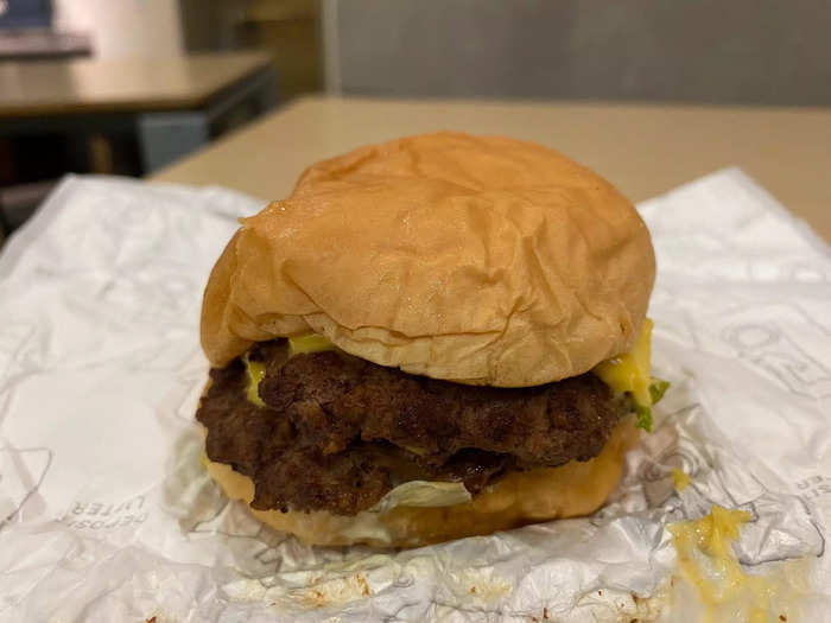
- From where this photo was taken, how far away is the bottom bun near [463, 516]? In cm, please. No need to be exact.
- 24 centimeters
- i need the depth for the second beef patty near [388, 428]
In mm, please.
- 231 millimeters
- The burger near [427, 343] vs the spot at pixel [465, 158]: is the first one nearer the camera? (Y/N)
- Y
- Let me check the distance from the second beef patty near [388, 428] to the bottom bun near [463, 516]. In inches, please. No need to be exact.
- 1 inch
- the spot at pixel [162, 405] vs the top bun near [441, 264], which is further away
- the spot at pixel [162, 405]
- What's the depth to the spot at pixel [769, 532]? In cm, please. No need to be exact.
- 23 centimeters
